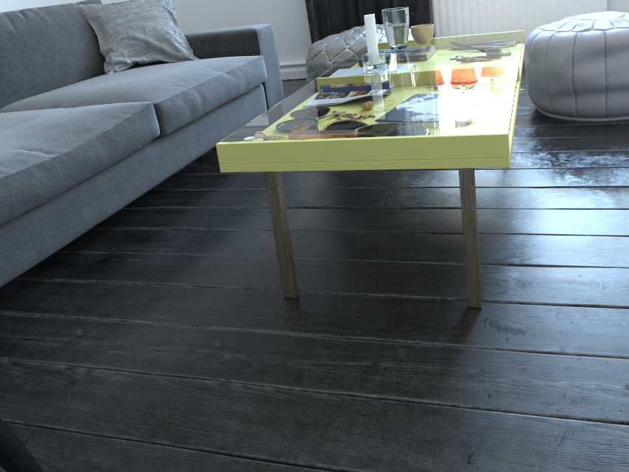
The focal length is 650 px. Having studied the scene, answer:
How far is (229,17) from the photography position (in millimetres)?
4289

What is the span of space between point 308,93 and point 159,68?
6.71 metres

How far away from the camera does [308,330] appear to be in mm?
1415

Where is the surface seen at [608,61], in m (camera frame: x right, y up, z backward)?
(1.12, 0.66, -2.41)

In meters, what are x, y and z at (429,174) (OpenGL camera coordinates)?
(0.39, 0.21, -2.21)

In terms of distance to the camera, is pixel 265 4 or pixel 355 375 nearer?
pixel 355 375

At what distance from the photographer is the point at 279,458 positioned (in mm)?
1088

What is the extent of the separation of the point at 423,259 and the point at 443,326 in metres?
0.31

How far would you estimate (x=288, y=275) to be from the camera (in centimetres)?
153

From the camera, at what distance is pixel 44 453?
1171 millimetres

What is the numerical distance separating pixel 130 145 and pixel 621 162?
157 centimetres

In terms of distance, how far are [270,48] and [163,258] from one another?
1.58 m

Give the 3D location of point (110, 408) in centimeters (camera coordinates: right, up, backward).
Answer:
(-38, -32, -126)

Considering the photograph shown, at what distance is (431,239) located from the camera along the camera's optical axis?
175 cm

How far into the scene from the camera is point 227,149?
53.8 inches

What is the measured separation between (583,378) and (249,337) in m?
0.65

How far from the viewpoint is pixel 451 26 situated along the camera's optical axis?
3884 mm

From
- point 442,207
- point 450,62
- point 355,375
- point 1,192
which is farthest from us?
point 450,62

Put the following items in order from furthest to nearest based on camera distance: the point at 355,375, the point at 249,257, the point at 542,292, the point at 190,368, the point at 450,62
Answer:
the point at 450,62 > the point at 249,257 > the point at 542,292 > the point at 190,368 > the point at 355,375

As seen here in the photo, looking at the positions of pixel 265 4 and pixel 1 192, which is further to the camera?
pixel 265 4

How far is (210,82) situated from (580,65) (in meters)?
1.44

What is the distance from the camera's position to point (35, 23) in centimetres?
264

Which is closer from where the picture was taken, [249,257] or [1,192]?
[1,192]
